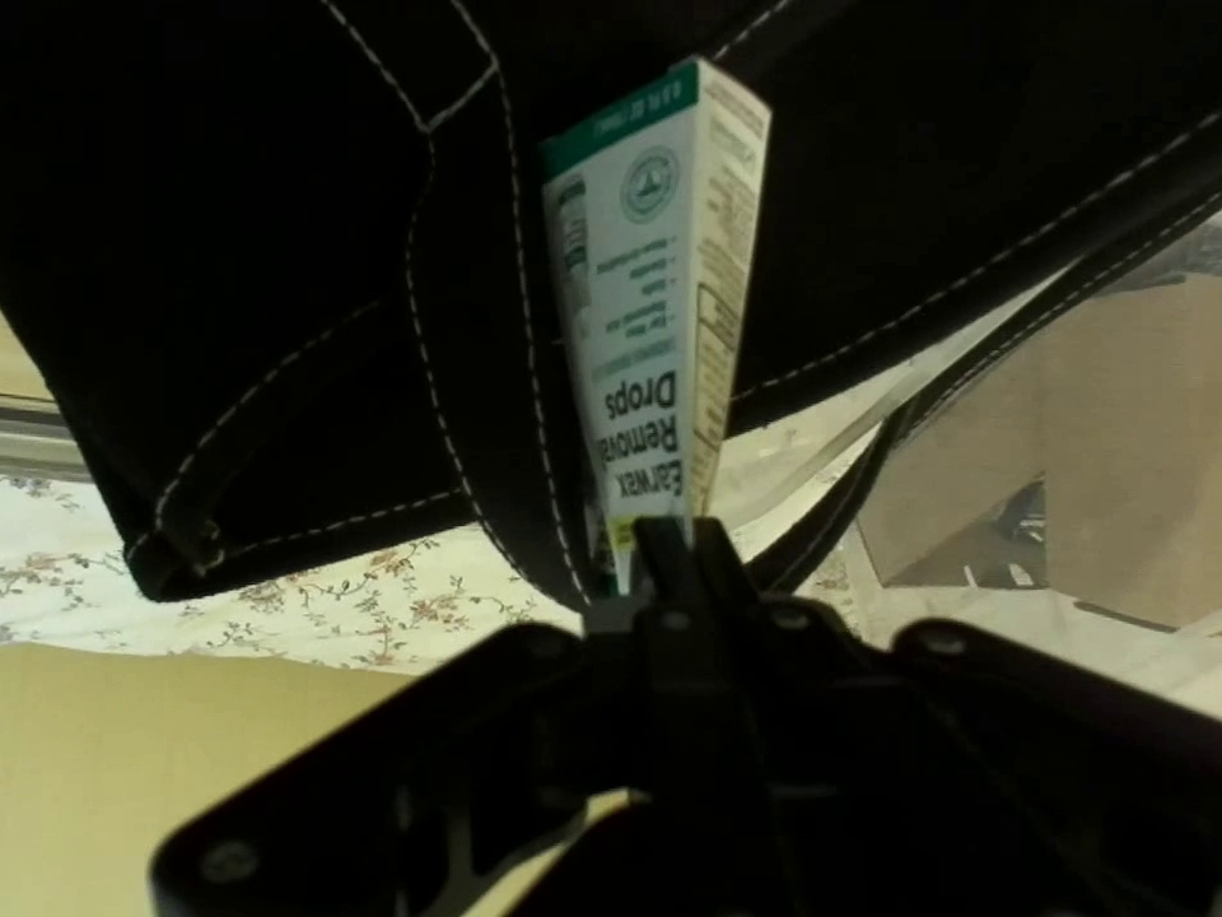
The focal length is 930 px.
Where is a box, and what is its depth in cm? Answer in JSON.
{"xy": [652, 268], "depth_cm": 16.2}
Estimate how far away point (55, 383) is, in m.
0.208
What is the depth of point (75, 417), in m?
0.208
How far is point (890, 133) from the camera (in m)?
0.209
